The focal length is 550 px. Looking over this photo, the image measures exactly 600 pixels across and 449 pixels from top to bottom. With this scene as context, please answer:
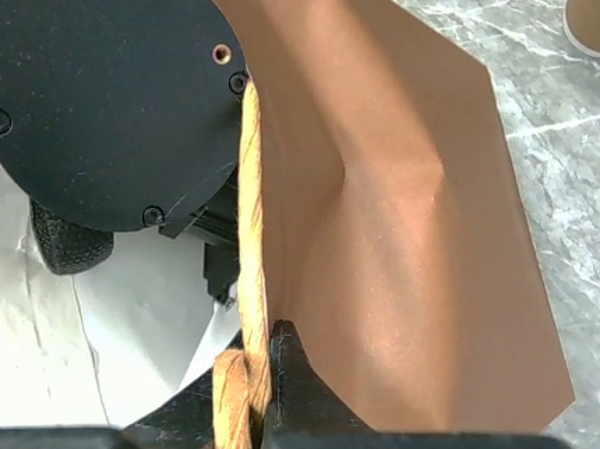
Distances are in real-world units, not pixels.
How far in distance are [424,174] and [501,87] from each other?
0.294m

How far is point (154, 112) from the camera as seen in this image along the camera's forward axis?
11.5cm

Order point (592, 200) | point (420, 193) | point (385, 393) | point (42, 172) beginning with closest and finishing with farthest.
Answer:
point (42, 172) → point (385, 393) → point (420, 193) → point (592, 200)

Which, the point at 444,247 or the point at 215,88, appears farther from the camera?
the point at 444,247

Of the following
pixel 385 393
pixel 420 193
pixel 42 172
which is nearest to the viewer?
pixel 42 172

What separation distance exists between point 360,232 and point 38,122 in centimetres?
9.6

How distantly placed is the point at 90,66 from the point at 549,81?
406 mm

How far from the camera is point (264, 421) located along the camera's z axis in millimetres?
82

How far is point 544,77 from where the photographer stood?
0.432m

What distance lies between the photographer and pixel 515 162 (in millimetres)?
422

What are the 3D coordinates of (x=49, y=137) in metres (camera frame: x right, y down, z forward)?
(-0.049, -0.017, 0.107)

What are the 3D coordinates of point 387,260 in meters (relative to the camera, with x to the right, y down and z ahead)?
(0.026, 0.011, 0.168)

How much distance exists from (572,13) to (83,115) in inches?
16.35

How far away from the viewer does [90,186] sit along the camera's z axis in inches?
4.40

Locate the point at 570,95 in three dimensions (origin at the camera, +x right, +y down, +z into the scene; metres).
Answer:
(0.206, -0.098, 0.428)

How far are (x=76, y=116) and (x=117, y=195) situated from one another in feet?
0.057

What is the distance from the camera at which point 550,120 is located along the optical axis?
0.426m

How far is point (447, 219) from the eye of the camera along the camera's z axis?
0.578ft

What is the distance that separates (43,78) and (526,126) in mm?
393

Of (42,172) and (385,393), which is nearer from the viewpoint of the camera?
(42,172)

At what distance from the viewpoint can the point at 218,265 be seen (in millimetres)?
237

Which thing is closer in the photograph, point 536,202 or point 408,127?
point 408,127

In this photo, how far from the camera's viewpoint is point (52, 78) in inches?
4.15
